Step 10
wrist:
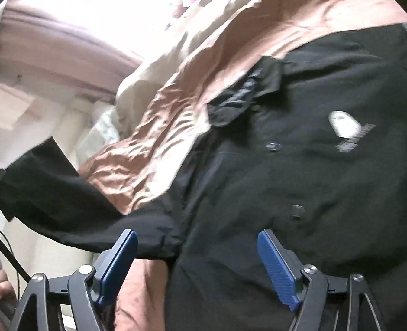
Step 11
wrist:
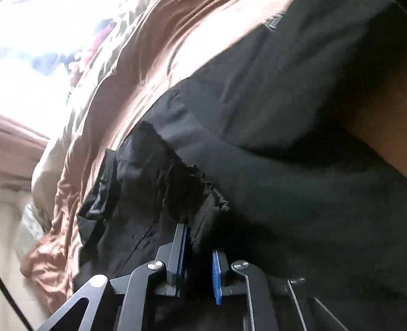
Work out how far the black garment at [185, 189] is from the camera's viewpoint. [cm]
14.0 centimeters.

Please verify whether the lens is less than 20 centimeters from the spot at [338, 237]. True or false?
True.

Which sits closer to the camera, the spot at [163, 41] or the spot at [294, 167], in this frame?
The spot at [294, 167].

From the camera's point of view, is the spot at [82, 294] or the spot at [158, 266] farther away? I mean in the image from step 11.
The spot at [158, 266].

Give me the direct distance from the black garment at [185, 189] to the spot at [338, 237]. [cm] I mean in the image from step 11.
11.0 centimeters.

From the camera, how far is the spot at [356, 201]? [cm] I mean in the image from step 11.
8.2 centimeters.

